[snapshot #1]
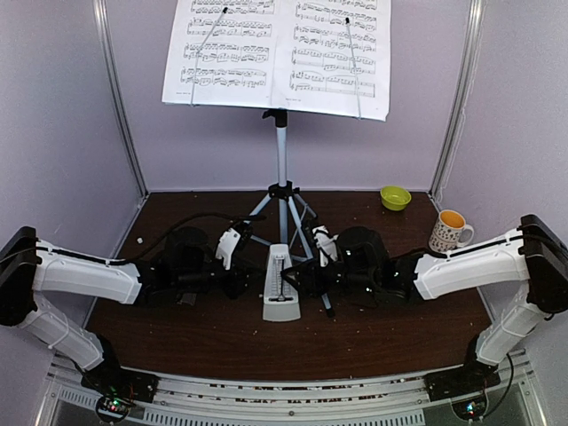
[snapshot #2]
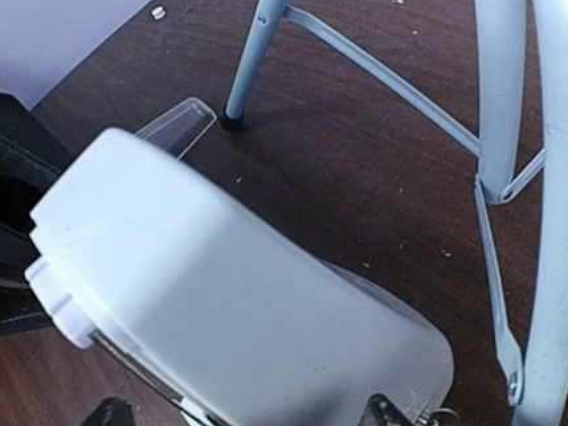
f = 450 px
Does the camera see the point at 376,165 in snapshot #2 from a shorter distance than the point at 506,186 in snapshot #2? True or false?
false
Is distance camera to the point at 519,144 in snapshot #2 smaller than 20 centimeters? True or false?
false
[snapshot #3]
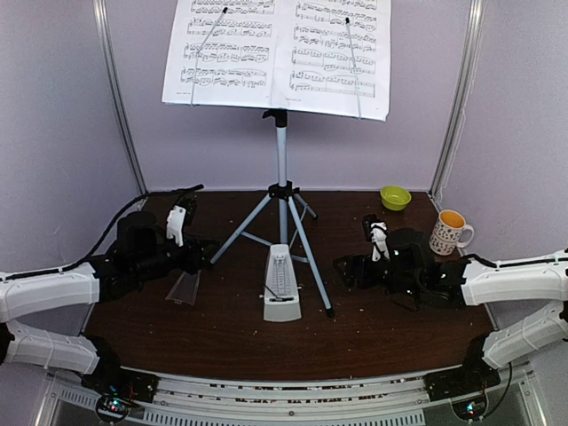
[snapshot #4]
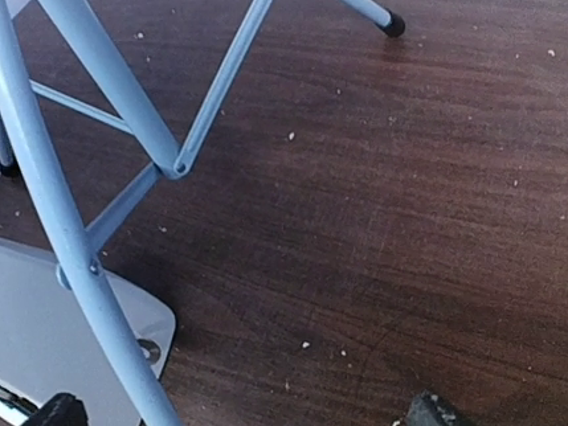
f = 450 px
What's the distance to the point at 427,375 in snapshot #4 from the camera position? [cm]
about 21.8 centimeters
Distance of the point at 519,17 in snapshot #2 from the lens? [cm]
about 12.9 centimeters
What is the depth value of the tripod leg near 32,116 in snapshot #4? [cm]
about 12.6 centimeters
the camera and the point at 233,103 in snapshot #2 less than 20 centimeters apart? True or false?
false
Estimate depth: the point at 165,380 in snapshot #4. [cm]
about 24.8 centimeters
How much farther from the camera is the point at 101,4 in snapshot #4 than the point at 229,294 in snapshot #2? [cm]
46.2 centimeters
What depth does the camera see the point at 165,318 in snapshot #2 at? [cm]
about 6.3 centimeters
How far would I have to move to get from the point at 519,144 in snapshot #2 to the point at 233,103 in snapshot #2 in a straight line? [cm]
about 20.3 centimeters
